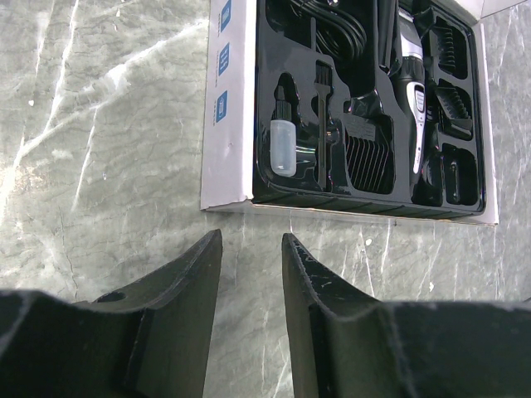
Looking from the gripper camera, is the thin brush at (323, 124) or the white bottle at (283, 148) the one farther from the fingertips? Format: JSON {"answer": "thin brush"}
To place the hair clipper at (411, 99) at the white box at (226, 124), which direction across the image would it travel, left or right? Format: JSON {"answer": "left"}
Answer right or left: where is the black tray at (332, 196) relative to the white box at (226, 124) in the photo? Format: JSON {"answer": "right"}
